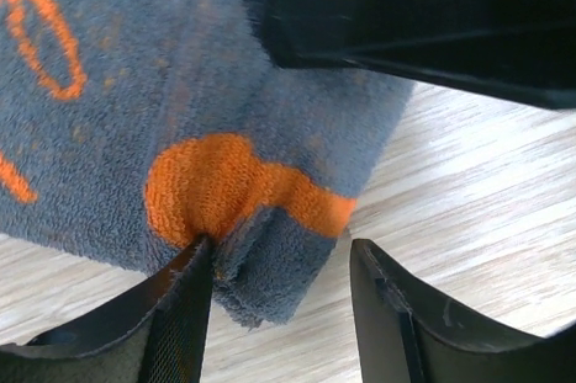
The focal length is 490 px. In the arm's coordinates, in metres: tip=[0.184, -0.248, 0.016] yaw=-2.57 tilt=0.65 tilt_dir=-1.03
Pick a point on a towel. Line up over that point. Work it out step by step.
Towel: pixel (100, 111)
Where the gripper would land: (286, 250)
Error right in the picture ≈ -0.050 m
Error up in the picture ≈ 0.043 m
Picture right, in the arm's axes = (cos(yaw), sin(yaw)) = (cos(-2.57), sin(-2.57)) = (-0.841, -0.541)
Picture up, in the arm's axes = (-sin(yaw), cos(yaw)) = (0.541, -0.841)
Move = error right · picture right + error up · picture up = -0.050 · (-0.841, -0.541) + 0.043 · (0.541, -0.841) = (0.065, -0.009) m
New position = tip + move = (0.184, -0.248) + (0.065, -0.009) = (0.249, -0.257) m
Length of the move = √(0.065² + (-0.009)²) = 0.066 m
Lined up to begin with (within 0.02 m)? 0.066 ≥ 0.02, so no
